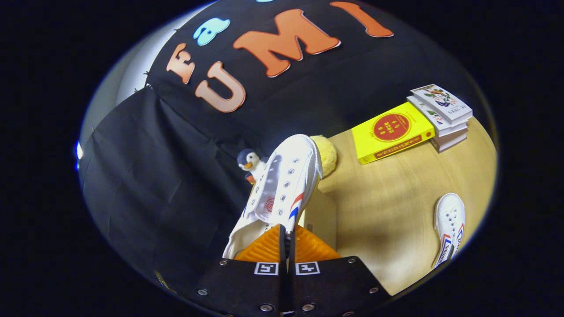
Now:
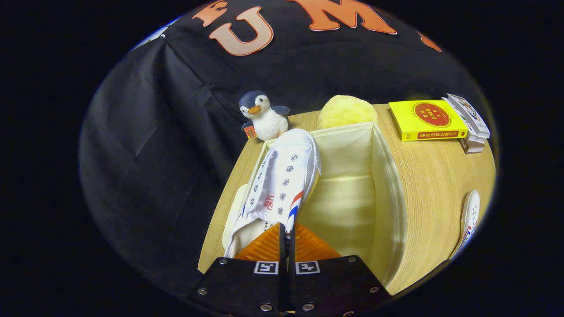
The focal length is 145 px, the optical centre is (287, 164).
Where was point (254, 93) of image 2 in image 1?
[245, 151]
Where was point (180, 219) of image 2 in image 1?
[210, 249]
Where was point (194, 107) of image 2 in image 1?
[206, 160]
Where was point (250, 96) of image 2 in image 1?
[243, 155]
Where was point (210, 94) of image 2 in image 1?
[217, 147]
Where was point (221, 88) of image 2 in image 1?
[224, 141]
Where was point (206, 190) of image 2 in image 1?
[230, 225]
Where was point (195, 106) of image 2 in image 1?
[208, 159]
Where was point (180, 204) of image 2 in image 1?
[210, 237]
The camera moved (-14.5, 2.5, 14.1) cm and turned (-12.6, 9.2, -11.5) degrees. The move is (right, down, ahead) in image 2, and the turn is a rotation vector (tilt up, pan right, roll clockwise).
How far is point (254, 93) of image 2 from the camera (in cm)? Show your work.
In image 1: (245, 151)
Lens distortion: too large to triangulate
Depth ≈ 40.1 cm
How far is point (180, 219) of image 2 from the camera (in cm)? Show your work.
In image 1: (210, 249)
Lens distortion: too large to triangulate
Depth ≈ 56.8 cm
